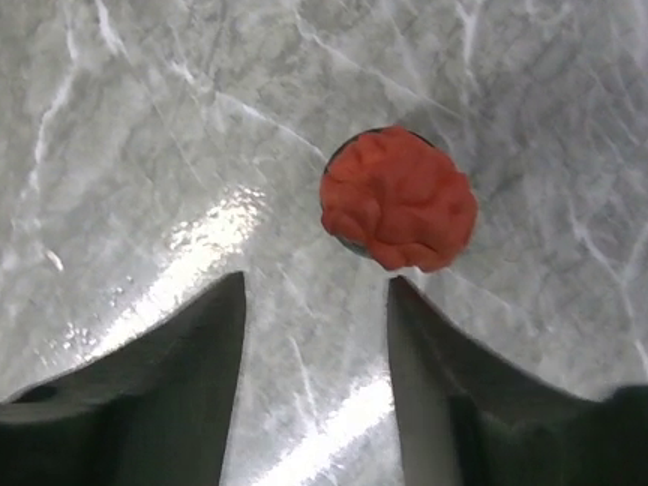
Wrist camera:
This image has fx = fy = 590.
L/R offset to the red lumpy toy seen at (398, 200) from the tips? right: 2.2 cm
Would moving the gripper 1 cm in its pointing direction leave it still before the red lumpy toy seen at (398, 200)? yes
